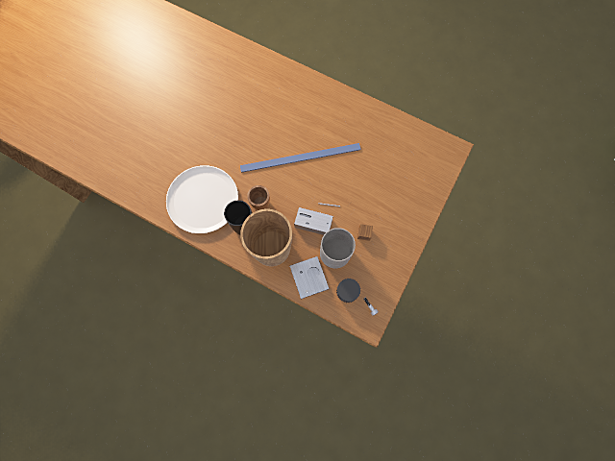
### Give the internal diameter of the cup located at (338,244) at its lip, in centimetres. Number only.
6.2

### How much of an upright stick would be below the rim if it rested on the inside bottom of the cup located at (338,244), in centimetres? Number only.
7.5

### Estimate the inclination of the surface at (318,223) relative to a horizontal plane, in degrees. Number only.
0

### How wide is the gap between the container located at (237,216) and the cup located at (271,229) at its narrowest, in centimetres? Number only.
0.6

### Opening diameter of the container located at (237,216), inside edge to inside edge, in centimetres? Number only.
4.8

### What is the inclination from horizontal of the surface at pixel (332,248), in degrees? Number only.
0

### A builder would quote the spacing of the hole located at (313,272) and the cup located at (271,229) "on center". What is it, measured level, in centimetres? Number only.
10.3

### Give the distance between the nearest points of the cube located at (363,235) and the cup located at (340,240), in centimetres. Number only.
2.4

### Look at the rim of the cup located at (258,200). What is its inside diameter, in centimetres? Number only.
3.7

